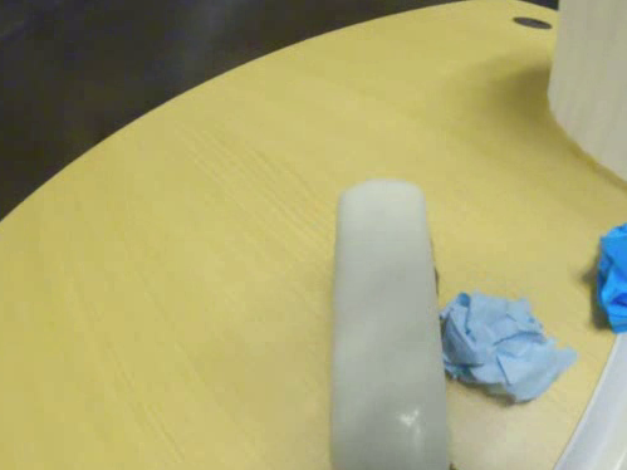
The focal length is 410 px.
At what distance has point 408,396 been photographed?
103mm

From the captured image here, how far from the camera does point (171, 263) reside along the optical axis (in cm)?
22.5

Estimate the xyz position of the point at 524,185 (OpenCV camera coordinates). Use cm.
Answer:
(12.5, -3.9, 21.9)

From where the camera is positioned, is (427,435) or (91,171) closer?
(427,435)

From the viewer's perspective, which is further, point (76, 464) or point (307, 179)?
point (307, 179)

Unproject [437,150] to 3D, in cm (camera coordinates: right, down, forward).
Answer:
(7.8, -6.5, 24.9)

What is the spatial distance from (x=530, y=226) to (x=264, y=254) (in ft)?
0.480

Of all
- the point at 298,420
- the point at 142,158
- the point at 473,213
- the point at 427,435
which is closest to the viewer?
the point at 427,435

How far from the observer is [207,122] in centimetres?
32.4

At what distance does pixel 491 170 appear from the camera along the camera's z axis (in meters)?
0.231

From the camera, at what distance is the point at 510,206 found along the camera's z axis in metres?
0.209

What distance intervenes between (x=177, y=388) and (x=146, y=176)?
0.620 feet

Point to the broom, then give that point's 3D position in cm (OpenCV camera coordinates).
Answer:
[386,342], at (2.1, 3.6, 11.5)

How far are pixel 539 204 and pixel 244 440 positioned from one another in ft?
0.694

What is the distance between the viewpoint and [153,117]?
14.15 inches

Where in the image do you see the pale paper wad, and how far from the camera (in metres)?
(501,344), 0.134 metres

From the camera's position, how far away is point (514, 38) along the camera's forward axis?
15.06 inches

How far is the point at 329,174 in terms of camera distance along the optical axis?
24.8 centimetres
